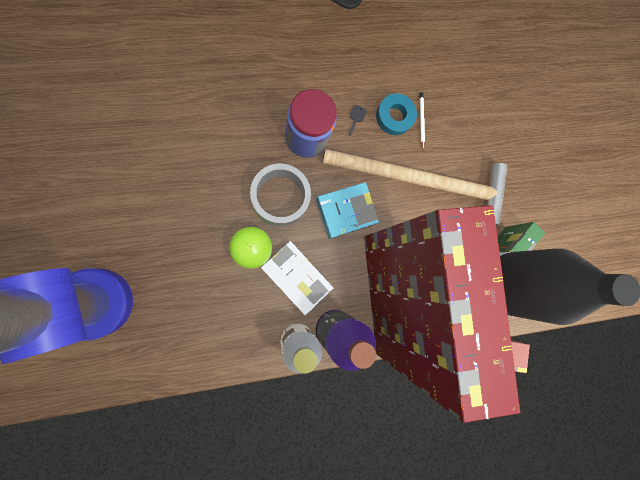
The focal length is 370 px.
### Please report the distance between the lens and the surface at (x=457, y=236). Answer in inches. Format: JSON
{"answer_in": 14.0}

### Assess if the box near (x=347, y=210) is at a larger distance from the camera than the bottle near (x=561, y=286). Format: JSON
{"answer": true}

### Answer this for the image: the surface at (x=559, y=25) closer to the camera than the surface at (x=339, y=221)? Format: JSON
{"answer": false}

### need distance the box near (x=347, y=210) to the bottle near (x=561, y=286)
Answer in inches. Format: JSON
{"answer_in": 12.5}

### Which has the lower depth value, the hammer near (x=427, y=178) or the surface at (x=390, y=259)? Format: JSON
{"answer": "surface at (x=390, y=259)"}

